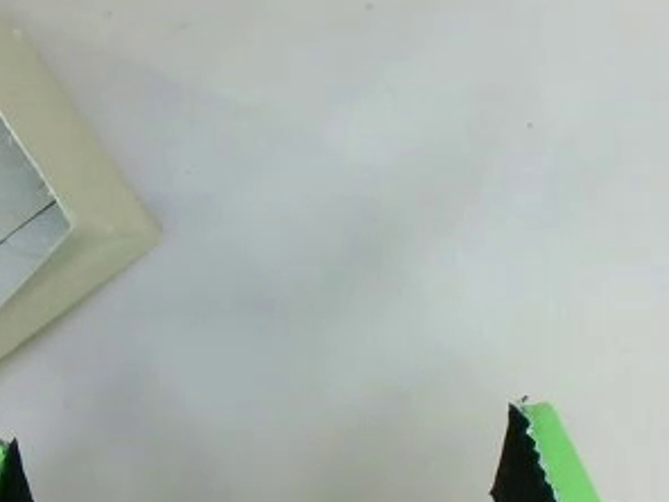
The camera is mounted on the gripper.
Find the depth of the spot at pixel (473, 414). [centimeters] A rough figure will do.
24 centimeters.
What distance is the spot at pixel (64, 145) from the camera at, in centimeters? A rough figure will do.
20 centimeters.
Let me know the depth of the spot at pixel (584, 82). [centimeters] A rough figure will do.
24 centimeters.
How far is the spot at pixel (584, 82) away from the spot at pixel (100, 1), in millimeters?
154 millimeters.
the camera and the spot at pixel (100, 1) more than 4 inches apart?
Yep.
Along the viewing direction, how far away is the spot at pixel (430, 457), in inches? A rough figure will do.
9 inches.
